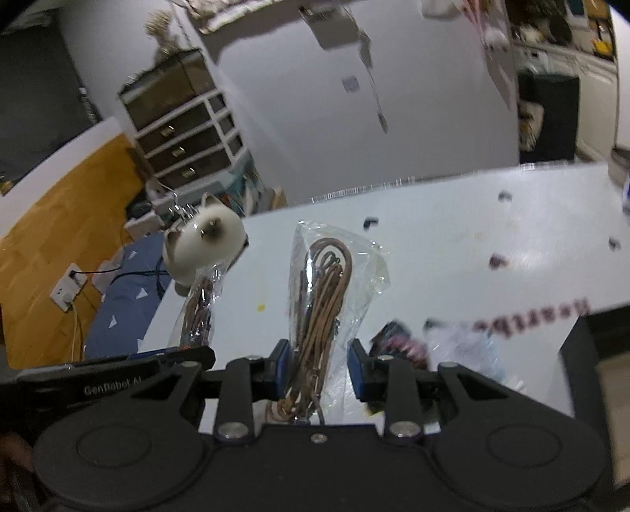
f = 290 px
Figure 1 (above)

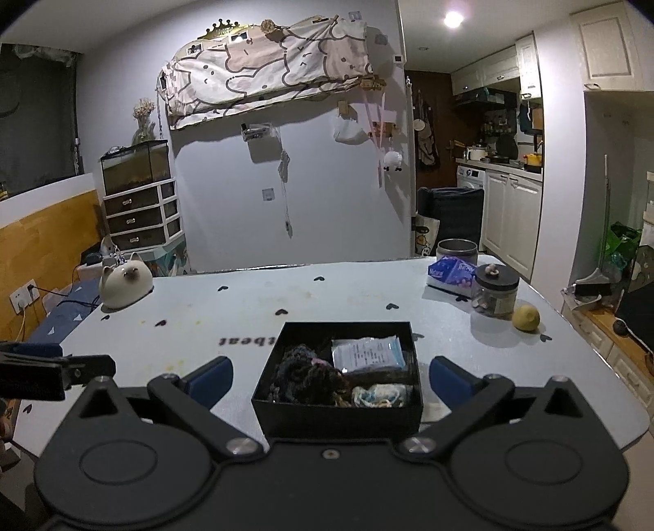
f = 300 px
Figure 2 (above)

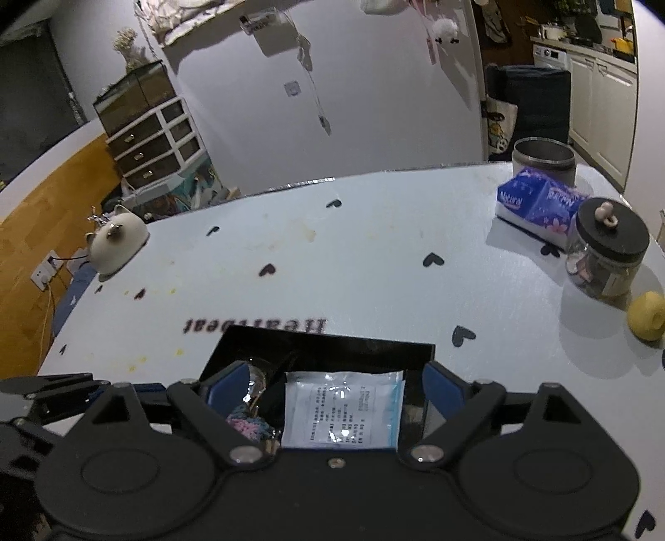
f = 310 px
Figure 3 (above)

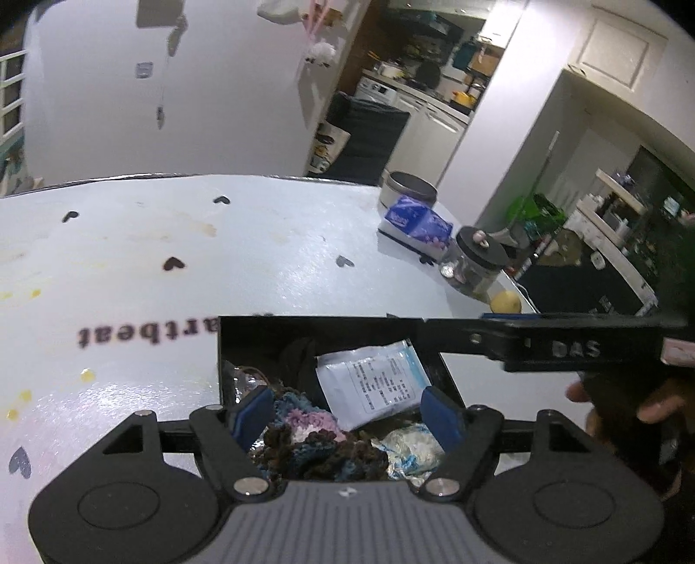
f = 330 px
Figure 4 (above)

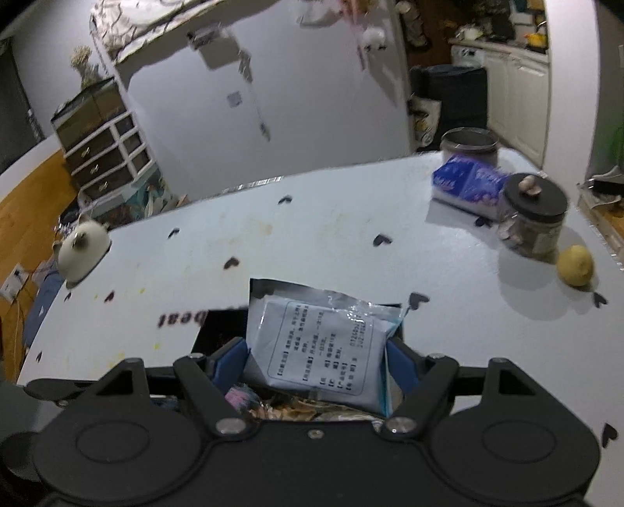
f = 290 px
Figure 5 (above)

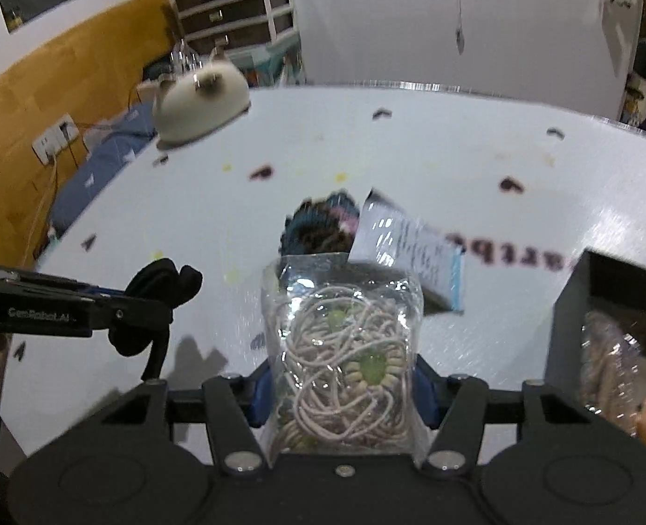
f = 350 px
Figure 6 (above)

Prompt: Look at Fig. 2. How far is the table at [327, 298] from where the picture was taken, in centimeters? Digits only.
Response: 68.0

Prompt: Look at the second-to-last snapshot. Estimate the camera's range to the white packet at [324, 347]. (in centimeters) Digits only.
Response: 13.0

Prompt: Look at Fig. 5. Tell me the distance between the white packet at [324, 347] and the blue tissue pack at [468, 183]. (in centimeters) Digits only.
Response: 36.3

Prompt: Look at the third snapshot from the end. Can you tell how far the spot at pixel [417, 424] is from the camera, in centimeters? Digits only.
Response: 27.5

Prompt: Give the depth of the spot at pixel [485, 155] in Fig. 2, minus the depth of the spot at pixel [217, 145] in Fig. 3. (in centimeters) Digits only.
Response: 141.3

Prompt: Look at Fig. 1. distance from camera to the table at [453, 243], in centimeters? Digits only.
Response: 40.4

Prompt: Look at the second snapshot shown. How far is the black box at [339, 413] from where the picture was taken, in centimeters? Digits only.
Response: 30.7

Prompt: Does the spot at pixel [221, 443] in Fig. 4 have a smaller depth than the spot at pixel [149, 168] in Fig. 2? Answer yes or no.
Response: yes

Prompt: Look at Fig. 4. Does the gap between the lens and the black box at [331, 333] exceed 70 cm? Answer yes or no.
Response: no

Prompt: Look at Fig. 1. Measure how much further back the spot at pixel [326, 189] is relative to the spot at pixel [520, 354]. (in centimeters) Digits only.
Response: 96.1

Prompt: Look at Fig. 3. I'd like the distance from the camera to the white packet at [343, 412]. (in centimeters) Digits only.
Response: 21.3

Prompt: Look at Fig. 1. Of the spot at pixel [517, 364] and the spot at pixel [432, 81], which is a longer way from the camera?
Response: spot at pixel [432, 81]

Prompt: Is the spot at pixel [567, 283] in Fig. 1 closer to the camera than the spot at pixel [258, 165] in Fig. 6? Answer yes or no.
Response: yes

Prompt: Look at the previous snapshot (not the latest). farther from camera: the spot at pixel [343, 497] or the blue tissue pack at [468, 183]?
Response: blue tissue pack at [468, 183]

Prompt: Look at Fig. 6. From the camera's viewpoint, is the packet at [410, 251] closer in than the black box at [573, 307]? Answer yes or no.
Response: no

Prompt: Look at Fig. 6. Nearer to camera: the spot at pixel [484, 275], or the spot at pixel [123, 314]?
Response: spot at pixel [123, 314]

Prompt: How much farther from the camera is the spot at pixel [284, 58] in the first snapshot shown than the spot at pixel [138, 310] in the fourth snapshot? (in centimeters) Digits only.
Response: 55.0

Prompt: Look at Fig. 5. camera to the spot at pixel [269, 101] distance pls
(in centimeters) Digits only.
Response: 99.2

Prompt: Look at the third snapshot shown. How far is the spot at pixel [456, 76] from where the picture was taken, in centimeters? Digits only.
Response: 82.1

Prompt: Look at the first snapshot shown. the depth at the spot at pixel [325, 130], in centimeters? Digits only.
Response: 104.3

